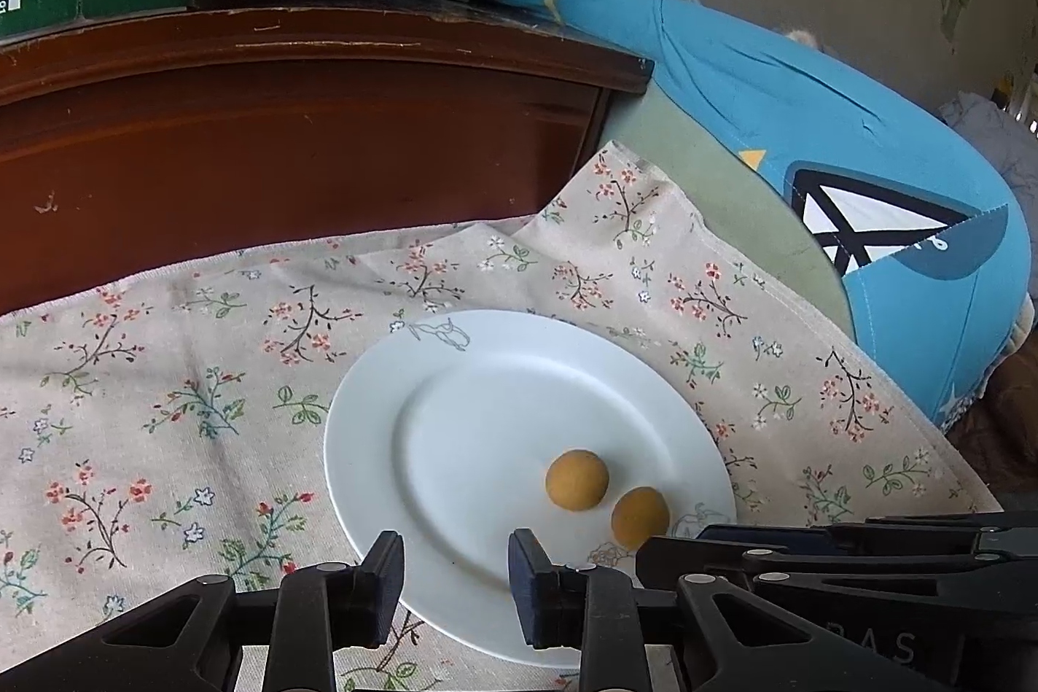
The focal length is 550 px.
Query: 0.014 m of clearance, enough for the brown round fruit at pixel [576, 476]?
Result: no
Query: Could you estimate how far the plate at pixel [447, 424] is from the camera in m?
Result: 0.266 m
